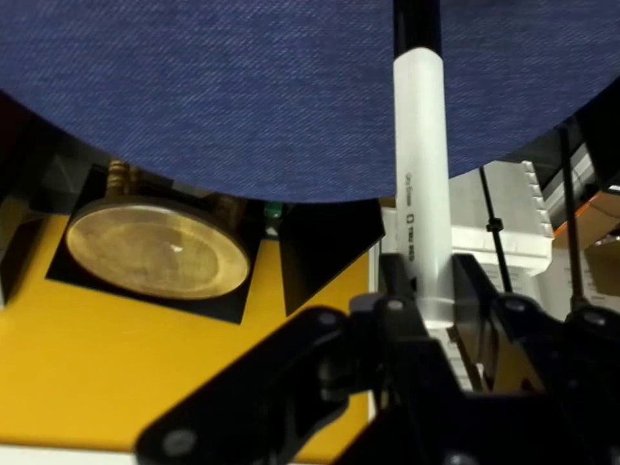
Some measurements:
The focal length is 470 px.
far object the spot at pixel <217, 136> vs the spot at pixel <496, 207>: spot at pixel <496, 207>
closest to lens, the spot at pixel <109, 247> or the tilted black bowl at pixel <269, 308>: not visible
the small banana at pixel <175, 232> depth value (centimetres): not visible
